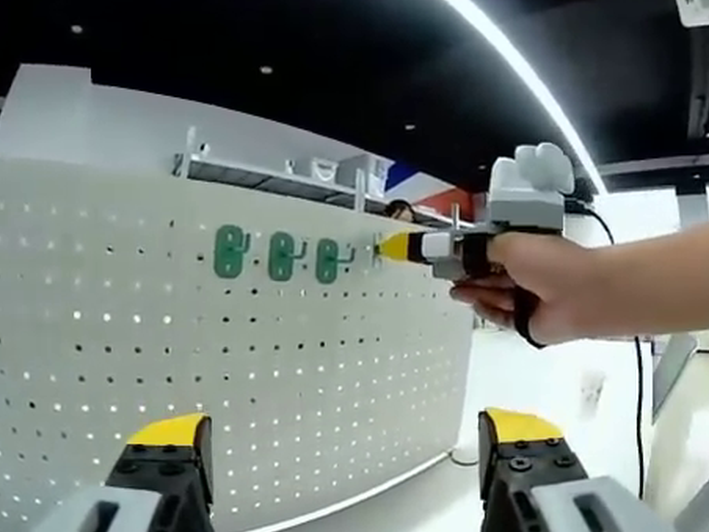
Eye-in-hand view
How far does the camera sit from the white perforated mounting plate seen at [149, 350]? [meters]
0.222 meters
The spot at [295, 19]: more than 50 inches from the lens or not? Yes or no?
yes
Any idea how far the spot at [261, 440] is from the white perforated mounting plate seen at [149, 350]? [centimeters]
13.9 centimeters
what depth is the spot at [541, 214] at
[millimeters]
228 millimeters
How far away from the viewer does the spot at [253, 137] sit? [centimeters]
282.6 centimeters
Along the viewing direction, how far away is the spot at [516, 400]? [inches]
29.1 inches
